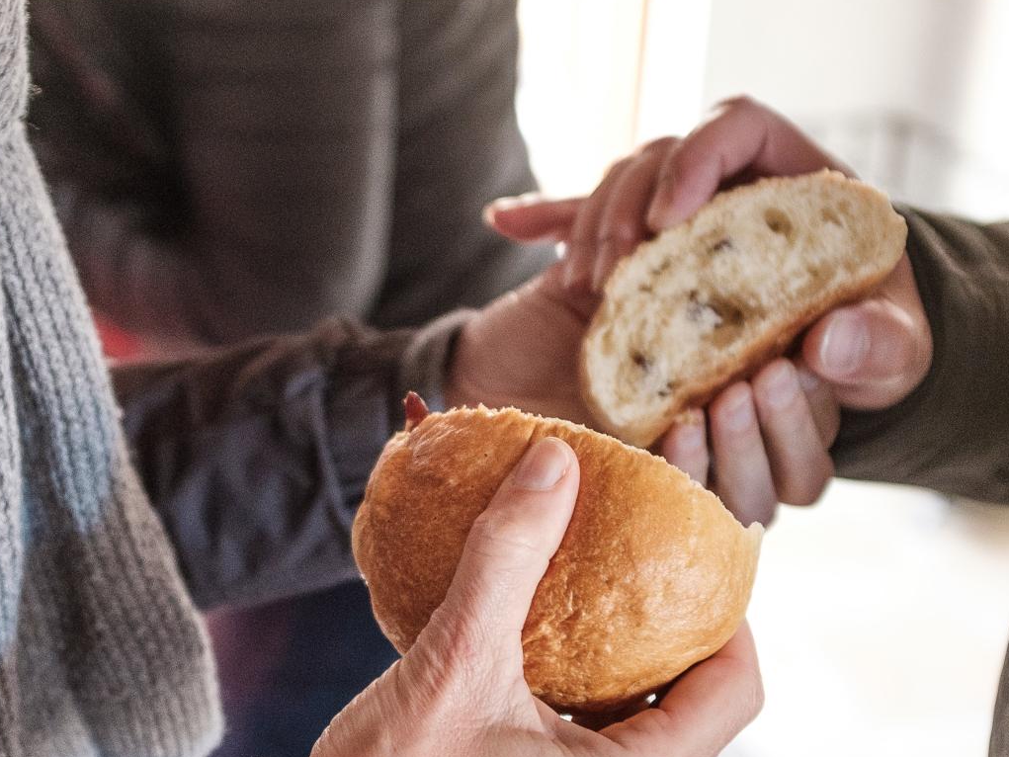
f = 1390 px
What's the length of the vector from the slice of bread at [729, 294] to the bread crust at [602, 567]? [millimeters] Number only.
145

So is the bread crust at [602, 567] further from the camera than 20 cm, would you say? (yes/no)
yes

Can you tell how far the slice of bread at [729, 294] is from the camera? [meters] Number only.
0.443

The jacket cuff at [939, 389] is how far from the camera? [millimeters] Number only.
437

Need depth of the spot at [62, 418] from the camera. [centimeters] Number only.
40.5

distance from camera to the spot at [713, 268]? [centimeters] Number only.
44.5

